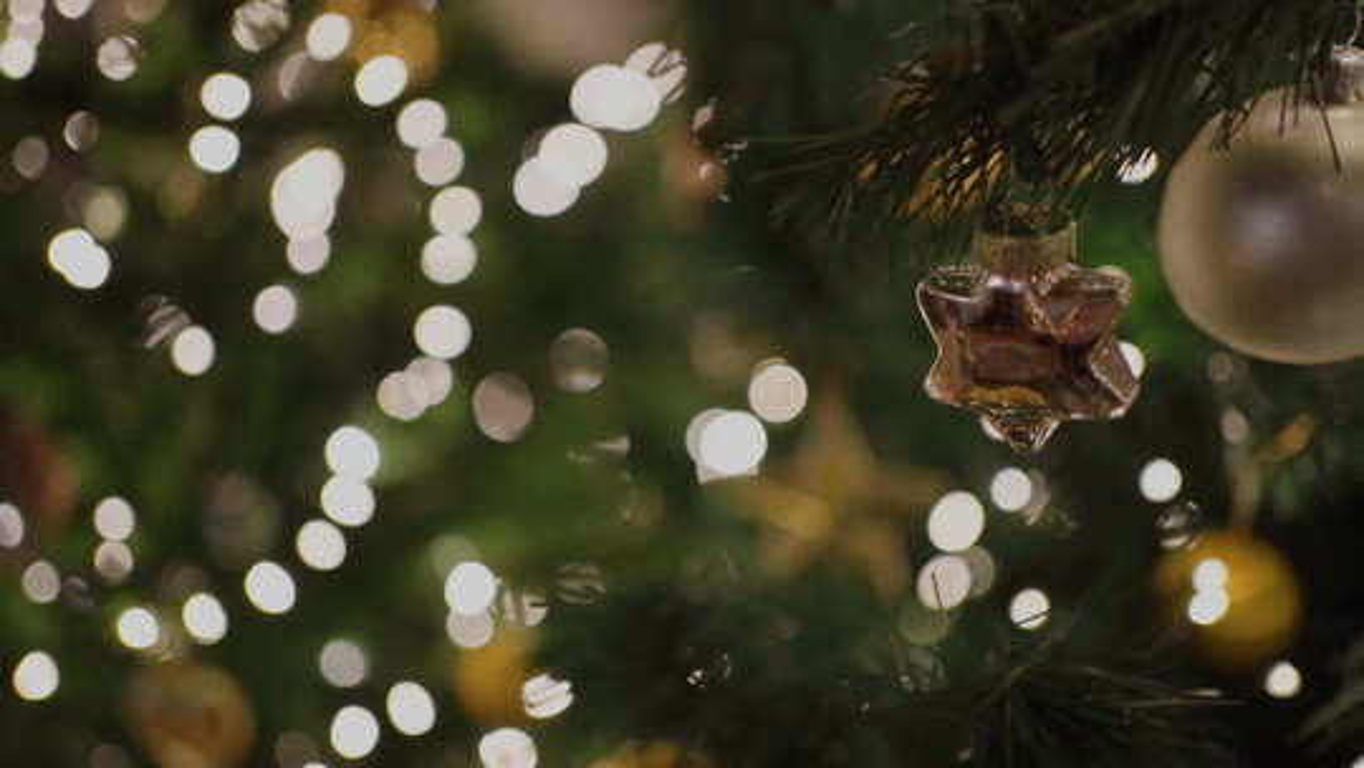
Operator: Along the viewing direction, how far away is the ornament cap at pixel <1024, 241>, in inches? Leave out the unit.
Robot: 25.9
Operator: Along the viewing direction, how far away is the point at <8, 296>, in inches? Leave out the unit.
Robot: 48.9
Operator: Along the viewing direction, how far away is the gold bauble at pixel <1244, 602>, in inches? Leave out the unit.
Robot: 37.1
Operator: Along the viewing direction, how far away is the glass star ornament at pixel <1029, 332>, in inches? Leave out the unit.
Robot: 25.8
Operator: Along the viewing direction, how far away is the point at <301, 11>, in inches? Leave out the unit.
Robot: 48.0
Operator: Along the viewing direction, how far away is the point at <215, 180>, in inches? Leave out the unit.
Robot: 49.4
